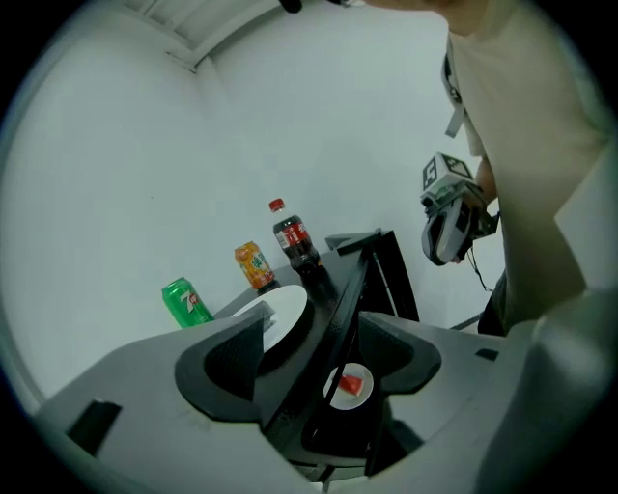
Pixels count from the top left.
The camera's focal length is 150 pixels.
farther from camera (the point at (269, 205) vs the point at (254, 233)) - the point at (254, 233)
farther target (the point at (334, 325), the point at (294, 286)) - the point at (294, 286)
far object the point at (364, 216) vs the point at (444, 202) - the point at (364, 216)
